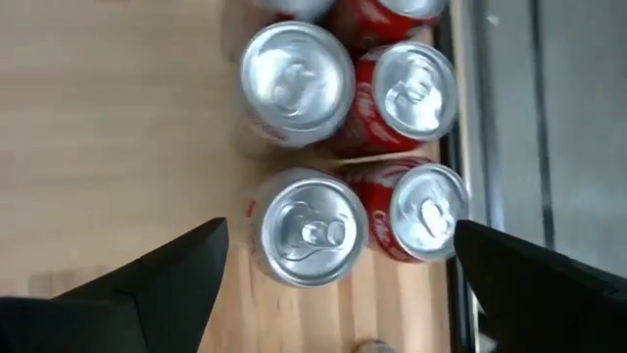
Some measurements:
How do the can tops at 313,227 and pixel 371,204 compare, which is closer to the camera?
The can tops at 313,227
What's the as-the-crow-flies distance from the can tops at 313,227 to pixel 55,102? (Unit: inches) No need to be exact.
About 8 in
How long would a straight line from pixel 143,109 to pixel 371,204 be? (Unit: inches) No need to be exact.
About 7 in
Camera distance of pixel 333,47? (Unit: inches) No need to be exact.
About 6 in
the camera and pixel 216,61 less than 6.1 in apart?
No
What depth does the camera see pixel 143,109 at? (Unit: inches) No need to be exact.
About 10 in
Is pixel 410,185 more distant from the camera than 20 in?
No
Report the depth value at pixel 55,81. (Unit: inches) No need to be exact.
About 9 in
